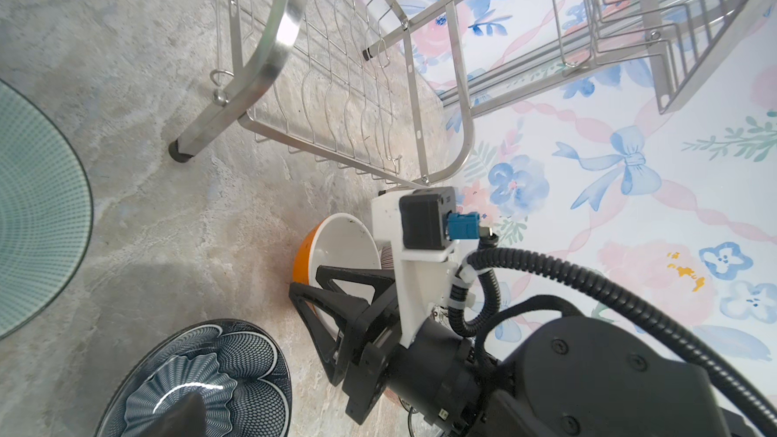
How far does the TCP still need to travel forward to reach the level of the teal bowl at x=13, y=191? Answer in cm.
Answer:
7.6 centimetres along the approach axis.
Move the jaws to point at the teal bowl: how far each way? Answer in cm.
Answer:
You'd go 16.0 centimetres to the left and 4.3 centimetres up.
